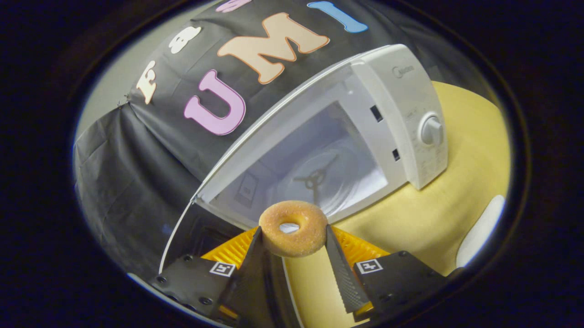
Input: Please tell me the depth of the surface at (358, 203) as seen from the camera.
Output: 242 mm
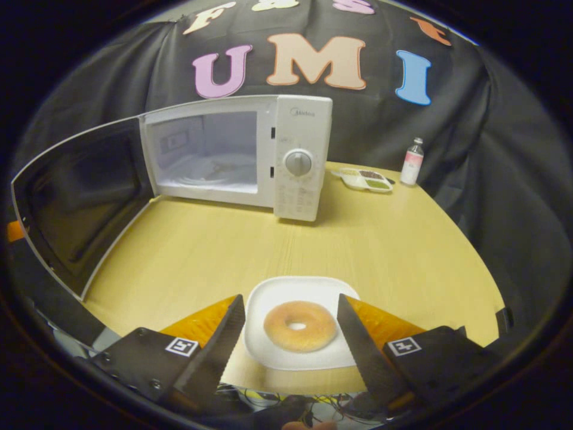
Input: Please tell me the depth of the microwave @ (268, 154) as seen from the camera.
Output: 325 mm
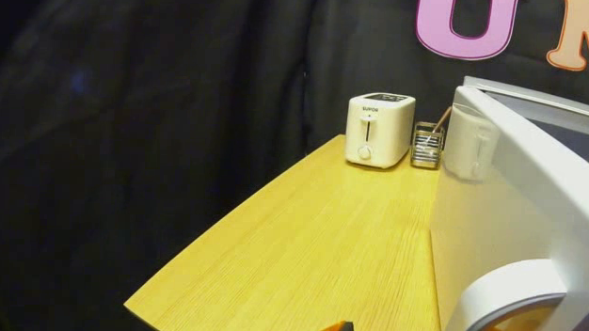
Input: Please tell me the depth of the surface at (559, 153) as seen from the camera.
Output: 107 mm
